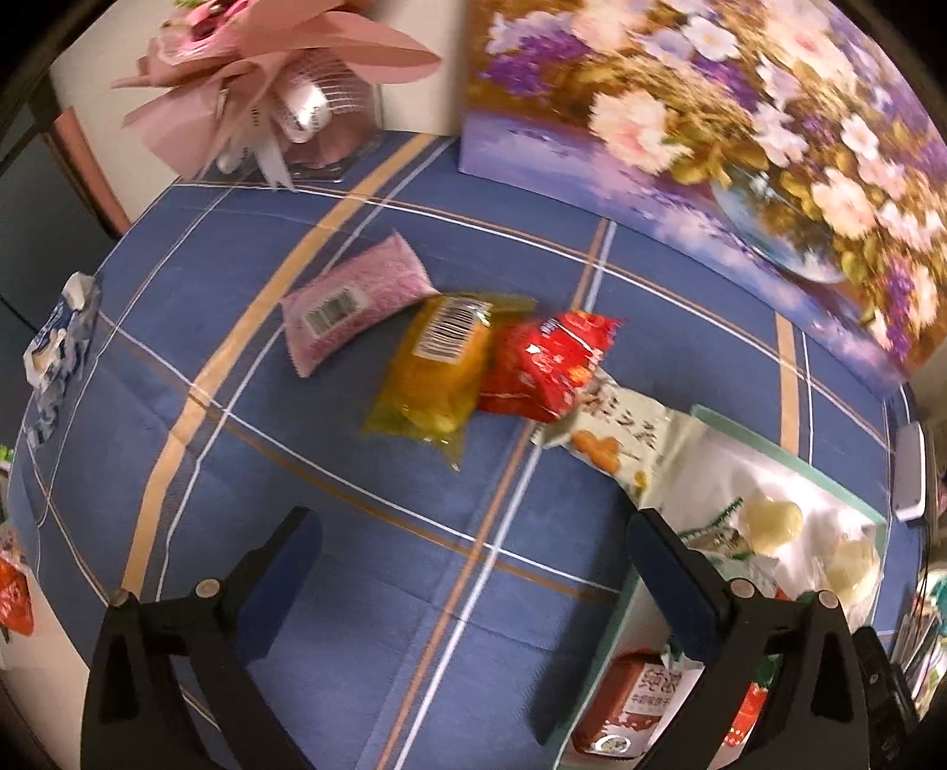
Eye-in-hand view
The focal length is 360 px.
**Name the side of the cream packet at x=622, y=440 where the yellow packet at x=435, y=369 isn't, left or right.**
Right.

**Which side of the cream packet at x=622, y=440, right or left in the camera view, faces away from the pink packet at x=354, y=302?**
Right.

**Trimming the picture from its right side, which would disappear sooner: the red packet at x=545, y=367 or the pink packet at x=354, y=302?**
The red packet.

